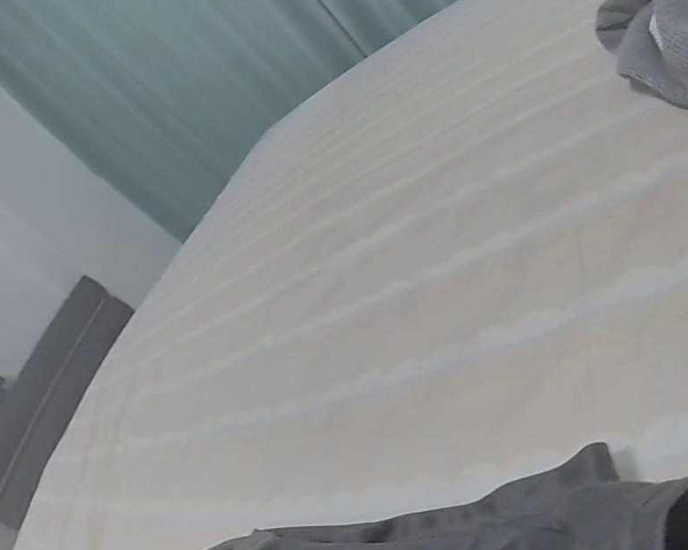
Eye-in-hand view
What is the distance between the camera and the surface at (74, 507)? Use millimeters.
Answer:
565 mm
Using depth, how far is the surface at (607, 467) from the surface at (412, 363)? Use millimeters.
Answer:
139 mm
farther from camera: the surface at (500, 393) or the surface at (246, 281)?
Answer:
the surface at (246, 281)
